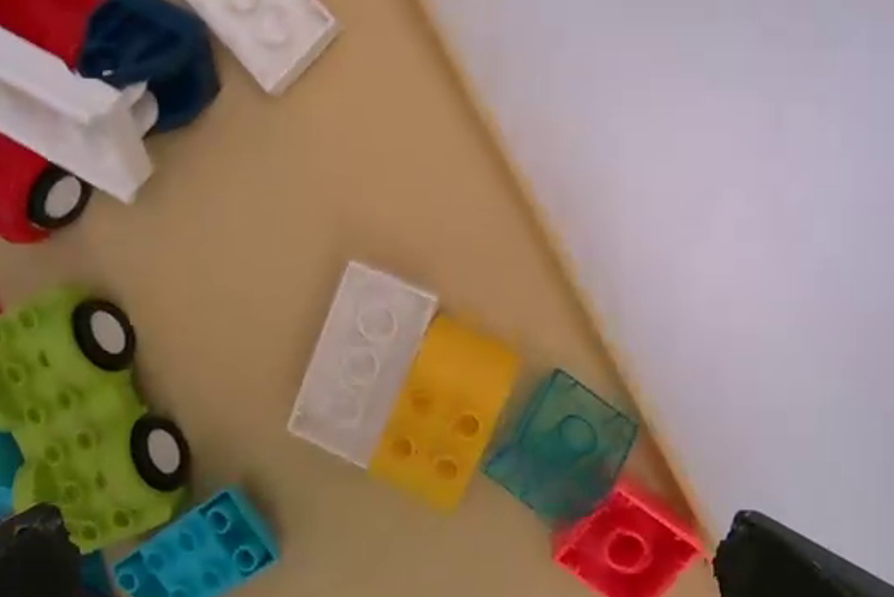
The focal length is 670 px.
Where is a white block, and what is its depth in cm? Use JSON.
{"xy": [363, 361], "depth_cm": 22.5}
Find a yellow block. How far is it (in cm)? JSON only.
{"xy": [448, 409], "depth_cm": 21.0}
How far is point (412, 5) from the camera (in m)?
0.217
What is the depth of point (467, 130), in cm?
21.8
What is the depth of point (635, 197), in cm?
21.0
